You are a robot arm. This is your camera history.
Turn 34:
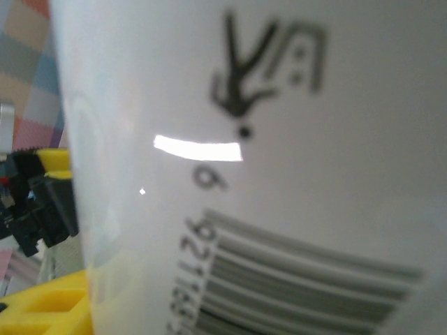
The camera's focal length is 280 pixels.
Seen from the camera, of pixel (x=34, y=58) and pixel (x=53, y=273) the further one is pixel (x=34, y=58).
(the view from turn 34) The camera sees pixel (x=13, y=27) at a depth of 0.636 m.
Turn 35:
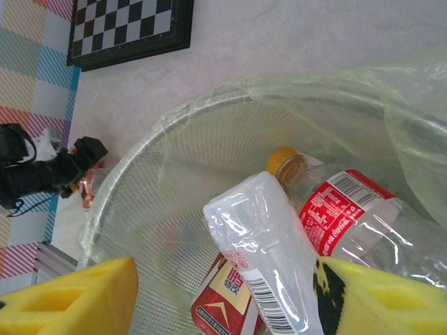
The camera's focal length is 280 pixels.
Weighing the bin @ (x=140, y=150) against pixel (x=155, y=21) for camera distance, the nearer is the bin @ (x=140, y=150).
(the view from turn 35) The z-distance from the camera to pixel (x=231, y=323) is 0.227 m.
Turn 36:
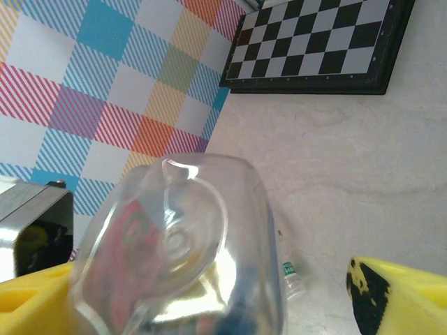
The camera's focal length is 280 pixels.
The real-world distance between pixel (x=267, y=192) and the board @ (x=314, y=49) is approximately 0.271 m.
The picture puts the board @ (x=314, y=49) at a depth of 0.476 m.
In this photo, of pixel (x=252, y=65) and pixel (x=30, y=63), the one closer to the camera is pixel (x=30, y=63).
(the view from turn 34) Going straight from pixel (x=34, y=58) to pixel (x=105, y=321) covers 0.826 m.
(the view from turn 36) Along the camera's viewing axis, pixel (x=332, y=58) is 0.447 m out.
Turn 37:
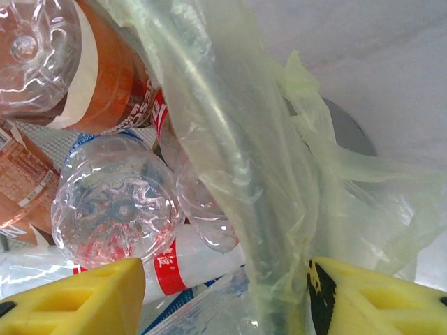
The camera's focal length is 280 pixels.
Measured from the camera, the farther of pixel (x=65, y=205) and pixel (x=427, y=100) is pixel (x=427, y=100).
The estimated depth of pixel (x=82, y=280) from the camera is 0.074 m.
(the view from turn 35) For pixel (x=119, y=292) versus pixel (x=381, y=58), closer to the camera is pixel (x=119, y=292).
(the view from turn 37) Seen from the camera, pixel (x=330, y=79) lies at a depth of 0.315 m.
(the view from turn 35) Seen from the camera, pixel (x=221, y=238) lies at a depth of 0.163 m.
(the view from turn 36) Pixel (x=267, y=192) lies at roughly 0.532 m from the camera.
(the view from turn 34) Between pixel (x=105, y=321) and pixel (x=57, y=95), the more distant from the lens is pixel (x=57, y=95).
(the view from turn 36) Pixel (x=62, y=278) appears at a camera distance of 0.074 m.
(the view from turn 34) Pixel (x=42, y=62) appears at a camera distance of 0.704 m.
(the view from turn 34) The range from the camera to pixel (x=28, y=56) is 0.674 m.
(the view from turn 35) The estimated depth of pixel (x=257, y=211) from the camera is 0.157 m.
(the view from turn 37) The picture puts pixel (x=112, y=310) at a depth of 0.069 m.
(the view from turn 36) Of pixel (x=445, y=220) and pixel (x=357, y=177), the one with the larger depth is pixel (x=357, y=177).
